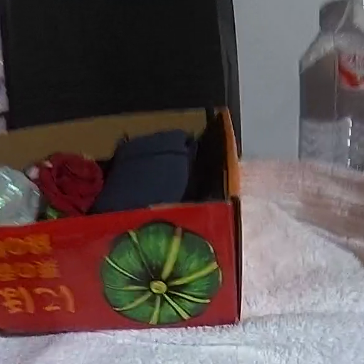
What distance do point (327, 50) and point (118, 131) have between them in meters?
0.271

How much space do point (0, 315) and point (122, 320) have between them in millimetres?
68

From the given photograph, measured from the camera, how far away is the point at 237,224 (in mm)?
206

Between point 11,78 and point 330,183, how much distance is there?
0.373 meters

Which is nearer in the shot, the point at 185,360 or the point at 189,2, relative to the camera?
the point at 185,360

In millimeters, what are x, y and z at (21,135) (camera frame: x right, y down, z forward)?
(-150, -50, 426)

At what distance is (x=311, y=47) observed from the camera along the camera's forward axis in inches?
20.78

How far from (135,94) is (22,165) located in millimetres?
139

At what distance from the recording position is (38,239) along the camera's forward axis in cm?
20.7

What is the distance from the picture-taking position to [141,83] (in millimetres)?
483

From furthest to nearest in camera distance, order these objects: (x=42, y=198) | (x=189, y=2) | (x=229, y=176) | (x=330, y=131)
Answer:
(x=330, y=131) > (x=189, y=2) > (x=42, y=198) > (x=229, y=176)

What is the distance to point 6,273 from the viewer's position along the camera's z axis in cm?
21.7

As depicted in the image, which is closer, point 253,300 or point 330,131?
point 253,300

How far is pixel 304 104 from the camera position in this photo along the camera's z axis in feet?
1.816

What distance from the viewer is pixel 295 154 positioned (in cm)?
57.7

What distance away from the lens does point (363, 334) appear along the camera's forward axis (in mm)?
205

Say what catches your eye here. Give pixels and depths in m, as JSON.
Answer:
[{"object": "black paper bag", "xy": [117, 17], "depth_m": 0.470}]

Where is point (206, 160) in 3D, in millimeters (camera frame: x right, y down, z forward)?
(20, -18, 378)
